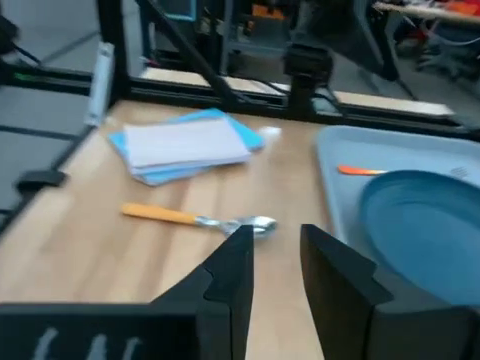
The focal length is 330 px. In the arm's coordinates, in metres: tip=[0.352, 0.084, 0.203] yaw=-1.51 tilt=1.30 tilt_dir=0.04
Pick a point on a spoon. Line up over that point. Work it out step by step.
Spoon: at (198, 219)
Spot straight below the gripper: below the picture
Gap right in the picture ≈ -0.051 m
Gap up in the picture ≈ 0.210 m
Picture right, in the arm's axes = (cos(yaw), sin(yaw)) = (cos(-1.51), sin(-1.51)) = (0.061, -0.998)
Picture up, in the arm's axes = (-sin(yaw), cos(yaw)) = (0.998, 0.061)
Move = gap right × picture right + gap up × picture up = -0.051 × (0.061, -0.998) + 0.210 × (0.998, 0.061) = (0.206, 0.064) m
New position = tip + move = (0.352, 0.084) + (0.206, 0.064) = (0.558, 0.148) m
Length of the move = √(0.206² + 0.064²) = 0.216 m
Lined up before the move (within 0.02 m)? 0.216 ≥ 0.02, so no
